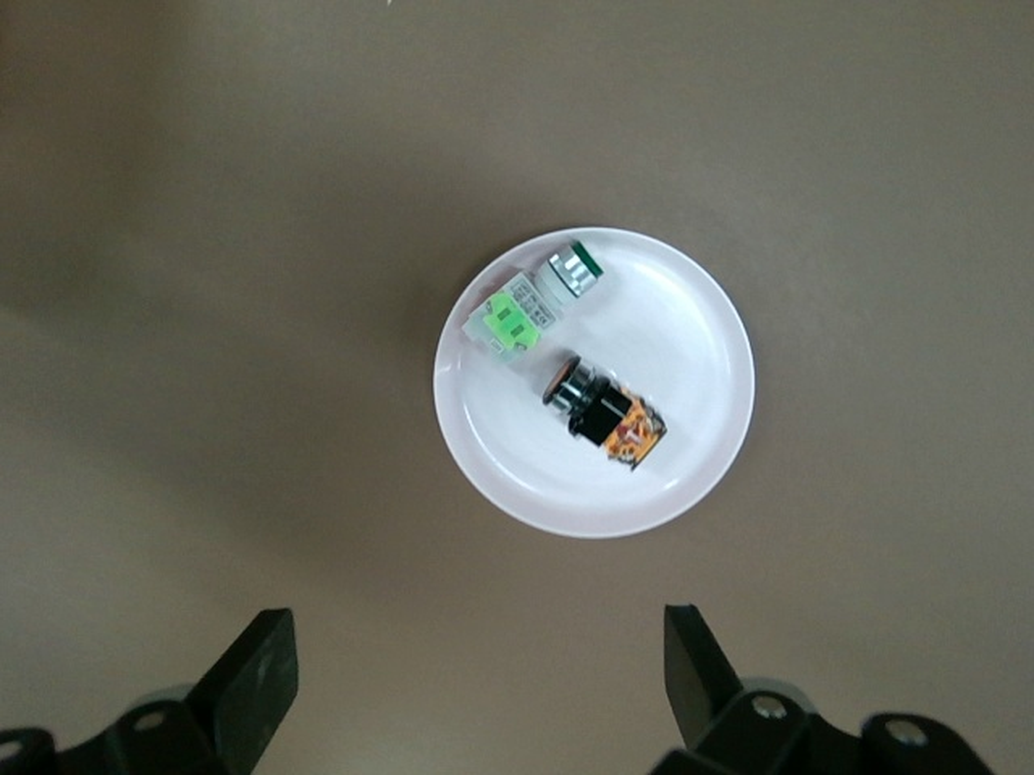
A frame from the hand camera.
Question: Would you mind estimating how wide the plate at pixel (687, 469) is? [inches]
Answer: roughly 7.3 inches

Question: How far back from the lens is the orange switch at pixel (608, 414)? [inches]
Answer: roughly 13.9 inches

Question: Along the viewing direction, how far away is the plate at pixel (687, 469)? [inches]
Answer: roughly 14.9 inches

